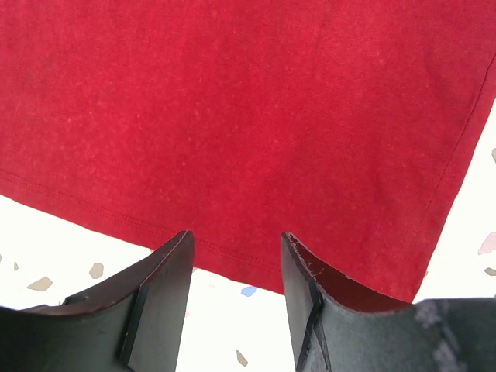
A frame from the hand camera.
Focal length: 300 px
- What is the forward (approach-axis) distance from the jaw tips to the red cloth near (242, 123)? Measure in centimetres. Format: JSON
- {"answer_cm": 11.3}
